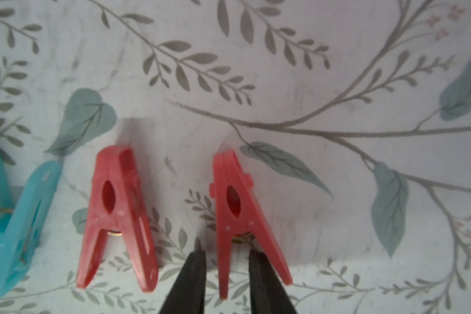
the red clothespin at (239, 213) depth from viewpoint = 83 mm
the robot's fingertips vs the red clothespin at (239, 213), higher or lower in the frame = lower
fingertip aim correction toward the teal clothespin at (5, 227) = 87 mm to the left; 20 mm up
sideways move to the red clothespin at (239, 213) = 4 mm to the right
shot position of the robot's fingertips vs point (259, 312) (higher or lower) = higher
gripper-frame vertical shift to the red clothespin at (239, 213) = 28 mm up
